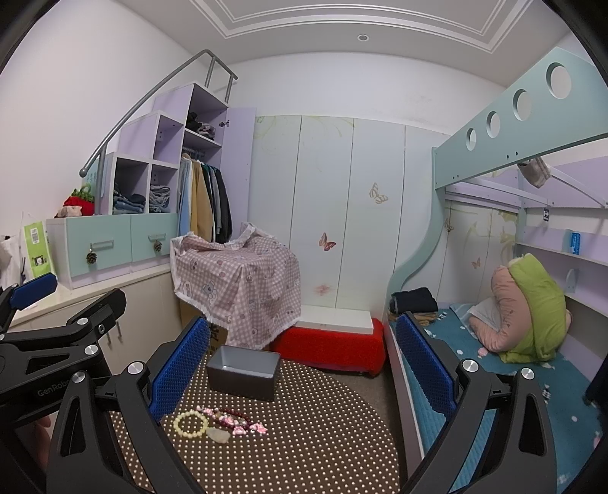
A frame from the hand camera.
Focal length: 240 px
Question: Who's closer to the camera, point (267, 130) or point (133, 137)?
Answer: point (133, 137)

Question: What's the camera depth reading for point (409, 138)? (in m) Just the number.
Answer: 1.53

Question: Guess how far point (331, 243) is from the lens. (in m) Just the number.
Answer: 1.73

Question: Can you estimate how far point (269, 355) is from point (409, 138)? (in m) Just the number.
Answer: 1.74

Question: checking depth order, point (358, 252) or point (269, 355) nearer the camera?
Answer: point (269, 355)

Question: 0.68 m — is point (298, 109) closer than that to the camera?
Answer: No

